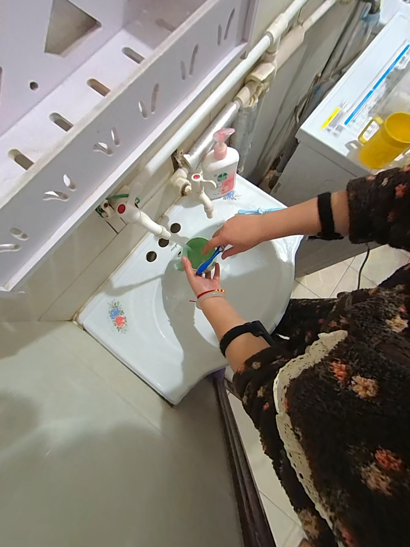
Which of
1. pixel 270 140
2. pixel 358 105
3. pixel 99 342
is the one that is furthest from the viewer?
pixel 270 140

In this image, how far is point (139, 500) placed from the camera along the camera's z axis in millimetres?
261

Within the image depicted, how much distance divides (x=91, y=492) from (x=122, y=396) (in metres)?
0.184

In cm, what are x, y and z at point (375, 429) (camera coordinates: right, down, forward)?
(11.9, 10.8, 14.6)

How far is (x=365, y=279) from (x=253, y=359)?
1499 mm

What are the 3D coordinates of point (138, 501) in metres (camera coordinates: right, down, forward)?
(-0.082, 0.280, 0.259)

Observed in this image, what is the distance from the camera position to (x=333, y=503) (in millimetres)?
132

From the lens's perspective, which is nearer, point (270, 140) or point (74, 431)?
point (74, 431)

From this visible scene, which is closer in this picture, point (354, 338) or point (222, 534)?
point (354, 338)

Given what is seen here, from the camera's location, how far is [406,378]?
0.151 m

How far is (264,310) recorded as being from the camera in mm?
605

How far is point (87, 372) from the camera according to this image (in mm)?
410

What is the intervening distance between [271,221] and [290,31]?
537 millimetres

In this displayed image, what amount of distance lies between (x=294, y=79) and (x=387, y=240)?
108.6cm

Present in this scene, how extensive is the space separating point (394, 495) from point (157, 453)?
33.6 cm

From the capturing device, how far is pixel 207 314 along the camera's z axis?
465mm

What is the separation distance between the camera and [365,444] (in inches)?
5.63

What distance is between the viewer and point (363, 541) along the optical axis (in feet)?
0.374

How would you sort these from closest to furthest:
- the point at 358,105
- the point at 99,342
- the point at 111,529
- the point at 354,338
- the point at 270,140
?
the point at 354,338, the point at 111,529, the point at 99,342, the point at 358,105, the point at 270,140

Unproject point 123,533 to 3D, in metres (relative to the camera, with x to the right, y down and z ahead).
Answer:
(-0.085, 0.271, 0.219)

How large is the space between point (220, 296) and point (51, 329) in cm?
37.3

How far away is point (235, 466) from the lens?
47.7cm

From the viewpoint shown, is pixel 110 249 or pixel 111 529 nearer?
pixel 111 529
